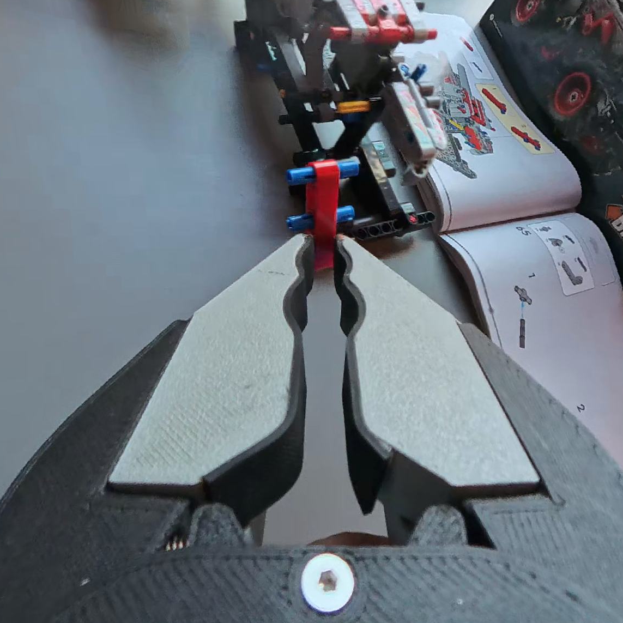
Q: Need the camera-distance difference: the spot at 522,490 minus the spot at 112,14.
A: -18.1 centimeters.
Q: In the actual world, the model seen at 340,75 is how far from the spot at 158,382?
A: 18.5 centimeters.
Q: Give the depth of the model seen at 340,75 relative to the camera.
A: 20.8 centimeters.
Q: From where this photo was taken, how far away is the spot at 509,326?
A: 25.2 centimeters.
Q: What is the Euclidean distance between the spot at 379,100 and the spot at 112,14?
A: 17.3 centimeters.
